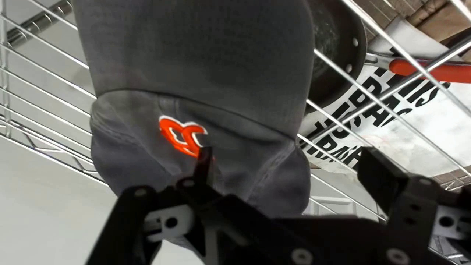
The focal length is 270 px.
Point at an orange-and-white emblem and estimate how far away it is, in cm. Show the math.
Location: (184, 134)
Edges: (159, 126), (198, 142)
Size in pixels = sqrt((198 - 159)^2 + (142 - 126)^2) = 42 px
Physical size: about 2.7 cm
Depth = focal length * physical size / size in pixels = 270 * 2.7 / 42 = 17.4 cm
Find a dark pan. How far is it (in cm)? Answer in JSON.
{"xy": [335, 44], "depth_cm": 46.4}
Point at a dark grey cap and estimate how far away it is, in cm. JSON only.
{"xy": [198, 55], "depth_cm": 14.2}
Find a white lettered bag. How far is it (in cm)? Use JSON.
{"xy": [397, 114], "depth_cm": 47.3}
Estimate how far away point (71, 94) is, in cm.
56.4
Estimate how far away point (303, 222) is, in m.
0.094
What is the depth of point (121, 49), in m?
0.152
